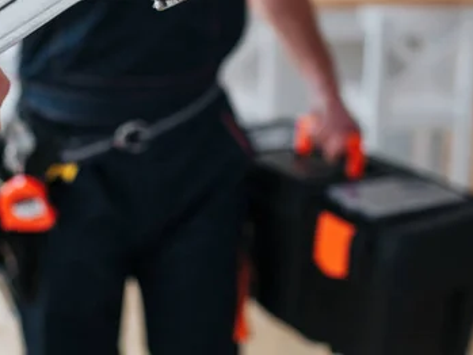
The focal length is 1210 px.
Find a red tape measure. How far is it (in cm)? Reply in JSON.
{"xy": [25, 206], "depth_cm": 134.7}
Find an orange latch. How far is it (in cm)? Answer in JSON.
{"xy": [332, 245], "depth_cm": 146.2}
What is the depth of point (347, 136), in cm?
163.0
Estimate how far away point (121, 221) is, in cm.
134.4
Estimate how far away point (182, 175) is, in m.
1.374
